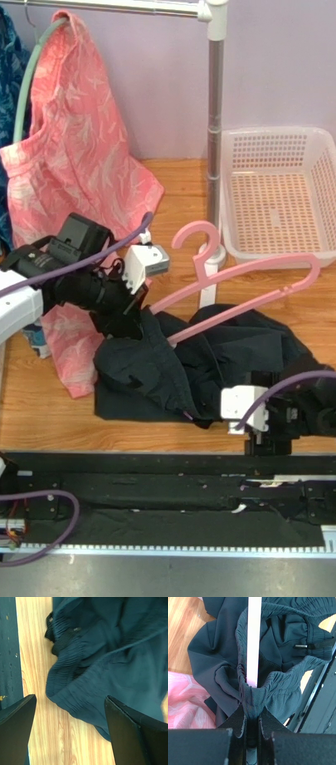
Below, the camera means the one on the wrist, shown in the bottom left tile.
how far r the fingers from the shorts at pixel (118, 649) 9.5 centimeters in a straight line.
